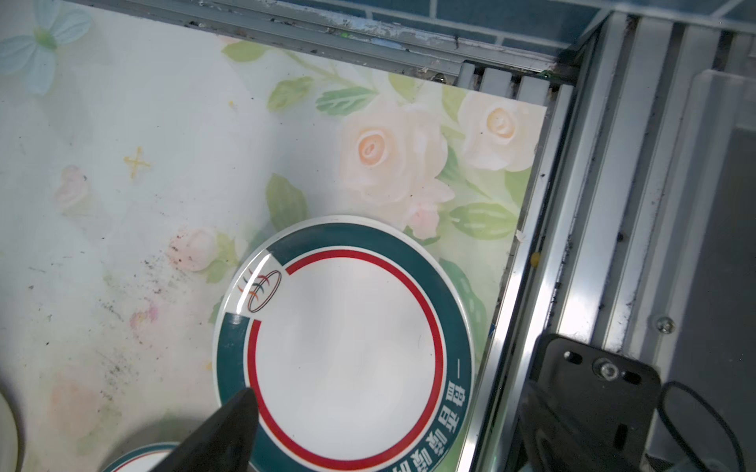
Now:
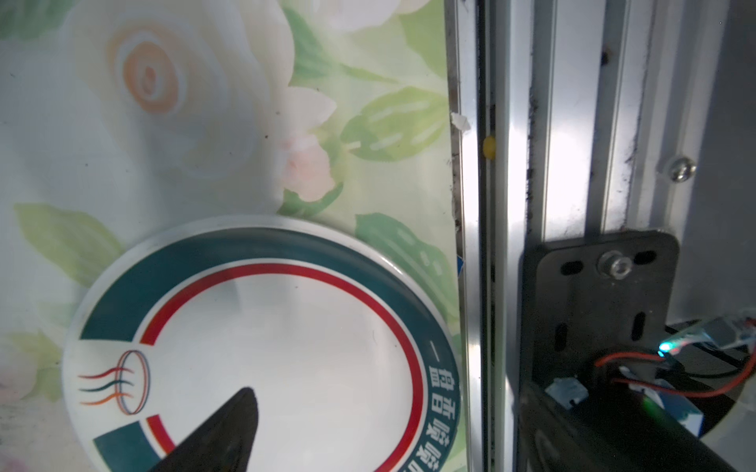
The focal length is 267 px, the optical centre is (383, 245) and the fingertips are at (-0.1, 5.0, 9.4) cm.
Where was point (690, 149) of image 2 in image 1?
[674, 315]
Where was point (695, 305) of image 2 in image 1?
[674, 448]
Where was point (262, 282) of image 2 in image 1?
[372, 269]
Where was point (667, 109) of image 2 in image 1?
[658, 281]
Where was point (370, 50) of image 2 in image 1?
[483, 179]
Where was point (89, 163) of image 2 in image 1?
[319, 170]
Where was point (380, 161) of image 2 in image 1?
[466, 234]
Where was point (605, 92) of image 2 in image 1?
[618, 256]
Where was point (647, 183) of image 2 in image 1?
[640, 324]
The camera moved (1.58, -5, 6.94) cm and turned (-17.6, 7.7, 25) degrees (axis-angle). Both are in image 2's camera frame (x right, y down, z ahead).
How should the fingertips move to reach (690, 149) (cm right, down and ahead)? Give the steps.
In image 1: (674, 315)
Lens distortion: small
Without the rotation = (674, 315) rotated by (17.6, -7.7, -25) degrees = (599, 121)
Shift in x = 599 - 690 = -91 px
Pixels from centre = 599 - 383 = 216 px
Depth = (focal length * move right - pixels from centre * move ahead) / shift = (267 * 1.58 - 216 * 6.94) / (-91) = (421.86 - 1499.04) / (-91) = -1077.18 / (-91) = 11.8 cm
Right of the camera: about 13.6 cm
Down from the camera: about -4.1 cm
Offset = (right, down, depth) - fingertips = (13.6, -4.1, 11.8) - (-0.1, 5.0, 9.4) = (13.7, -9.1, 2.4) cm
Would closing now pinch that exact spot? no
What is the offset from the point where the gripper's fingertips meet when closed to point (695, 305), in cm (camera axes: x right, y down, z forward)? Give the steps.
In image 1: (674, 448)
Lens distortion: small
Without the rotation = (674, 448) rotated by (17.6, -7.7, -25) degrees = (614, 227)
Shift in x = 614 - 695 = -81 px
Pixels from centre = 614 - 383 = 231 px
Depth = (focal length * move right - pixels from centre * move ahead) / shift = (267 * 1.58 - 231 * 6.94) / (-81) = (421.86 - 1603.14) / (-81) = -1181.28 / (-81) = 14.6 cm
Right of the camera: about 17.2 cm
Down from the camera: about 3.0 cm
Offset = (right, down, depth) - fingertips = (17.2, 3.0, 14.6) - (-0.1, 5.0, 9.4) = (17.3, -2.0, 5.2) cm
Would closing now pinch that exact spot? no
